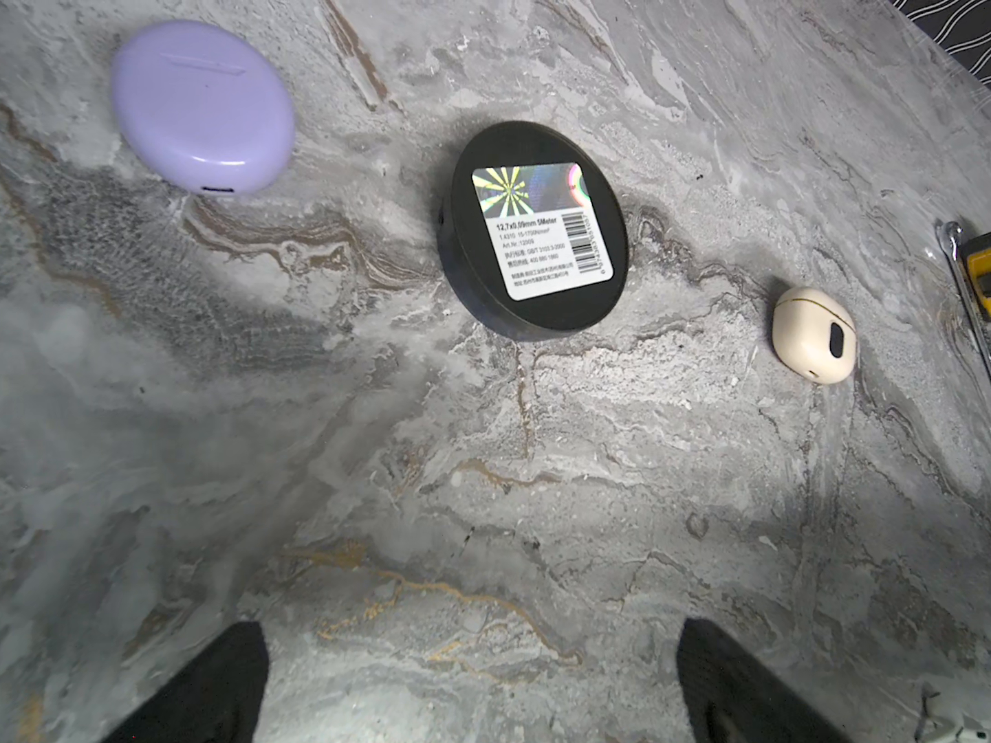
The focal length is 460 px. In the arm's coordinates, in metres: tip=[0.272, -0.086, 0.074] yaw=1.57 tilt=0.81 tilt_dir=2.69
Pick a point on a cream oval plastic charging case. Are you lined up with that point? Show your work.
Cream oval plastic charging case: pixel (815, 345)
Where the gripper would land if lowered straight down: (392, 597)
Offset right in the picture ~ 0.223 m
Offset up in the picture ~ 0.109 m
Picture right, in the arm's axes = (cos(yaw), sin(yaw)) = (cos(1.57), sin(1.57)) = (0.001, 1.000)
Picture up, in the arm's axes = (-sin(yaw), cos(yaw)) = (-1.000, 0.001)
Move = offset right * picture right + offset up * picture up = 0.223 * (0.001, 1.000) + 0.109 * (-1.000, 0.001) = (-0.109, 0.223) m
New position = tip + move = (0.272, -0.086) + (-0.109, 0.223) = (0.163, 0.137) m
Length of the move = sqrt((-0.109)**2 + 0.223**2) = 0.248 m
Lined up (within 0.02 m)? 0.248 >= 0.02, so no
